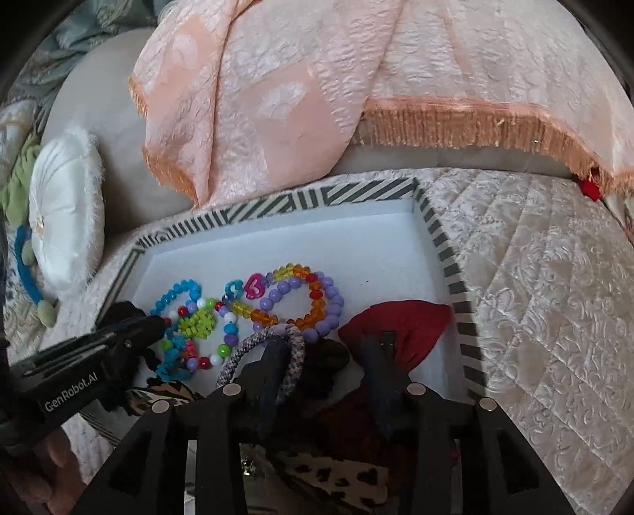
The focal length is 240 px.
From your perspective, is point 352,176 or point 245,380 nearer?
point 245,380

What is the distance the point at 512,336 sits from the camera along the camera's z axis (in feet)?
0.387

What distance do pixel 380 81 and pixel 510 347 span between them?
0.248m

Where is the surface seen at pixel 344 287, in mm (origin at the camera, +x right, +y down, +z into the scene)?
(18, 4, 172)

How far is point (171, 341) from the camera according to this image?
0.161m

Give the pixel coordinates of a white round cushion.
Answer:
(65,214)

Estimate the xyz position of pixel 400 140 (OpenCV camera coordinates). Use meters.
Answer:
(0.086, -0.151, 0.220)

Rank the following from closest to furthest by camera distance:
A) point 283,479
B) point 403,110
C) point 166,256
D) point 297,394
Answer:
point 283,479, point 297,394, point 403,110, point 166,256

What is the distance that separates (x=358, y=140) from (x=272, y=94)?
10.8 centimetres

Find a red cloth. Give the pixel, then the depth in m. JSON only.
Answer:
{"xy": [396, 324], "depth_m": 0.127}

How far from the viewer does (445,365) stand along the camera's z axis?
119mm

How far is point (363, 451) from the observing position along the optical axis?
0.091 metres

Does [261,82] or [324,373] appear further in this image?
[261,82]

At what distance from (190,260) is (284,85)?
0.701ft

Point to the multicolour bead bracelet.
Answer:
[225, 338]

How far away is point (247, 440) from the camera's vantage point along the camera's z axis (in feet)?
0.215

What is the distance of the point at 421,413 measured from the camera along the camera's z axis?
0.208ft

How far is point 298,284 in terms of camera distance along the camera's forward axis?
0.178m

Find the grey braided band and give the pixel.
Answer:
(295,344)

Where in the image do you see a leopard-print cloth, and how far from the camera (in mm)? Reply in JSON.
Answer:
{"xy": [337, 479], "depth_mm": 76}

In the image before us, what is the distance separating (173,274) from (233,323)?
4.79 inches

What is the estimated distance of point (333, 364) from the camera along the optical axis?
4.93 inches
